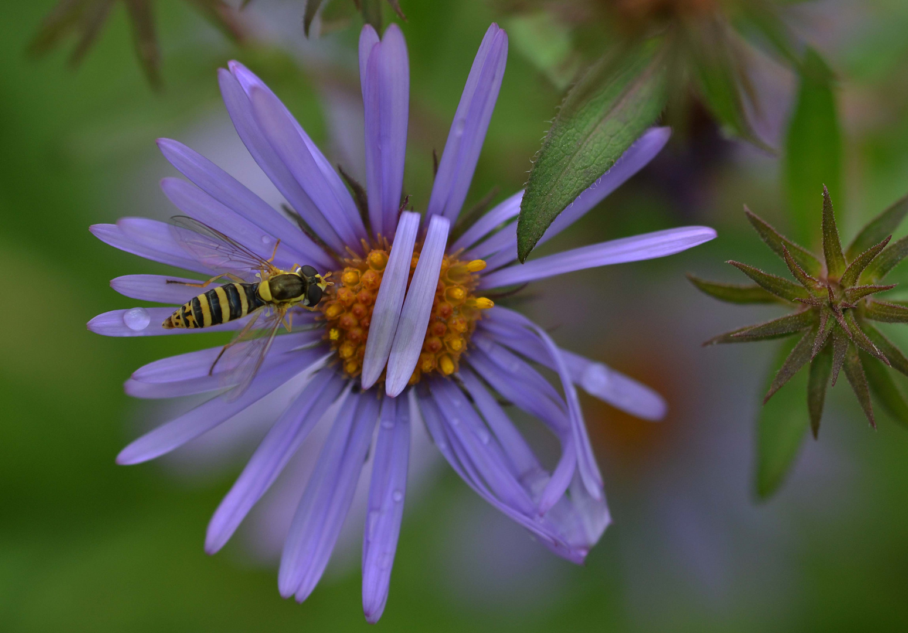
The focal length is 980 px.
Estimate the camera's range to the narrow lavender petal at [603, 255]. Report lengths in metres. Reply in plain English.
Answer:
Approximately 0.056 meters.
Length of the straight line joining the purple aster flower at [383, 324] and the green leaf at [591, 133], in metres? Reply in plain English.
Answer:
I get 0.015 meters.
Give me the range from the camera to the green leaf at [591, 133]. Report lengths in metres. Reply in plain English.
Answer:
Its depth is about 0.053 meters.
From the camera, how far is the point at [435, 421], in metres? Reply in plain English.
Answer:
Estimated at 0.060 meters.
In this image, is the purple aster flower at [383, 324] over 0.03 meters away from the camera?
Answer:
yes
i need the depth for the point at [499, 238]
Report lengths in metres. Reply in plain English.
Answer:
Somewhere near 0.059 meters.
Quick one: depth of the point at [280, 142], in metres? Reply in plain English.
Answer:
0.053 meters from the camera.
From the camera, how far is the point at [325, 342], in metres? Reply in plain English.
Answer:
Close to 0.061 meters.
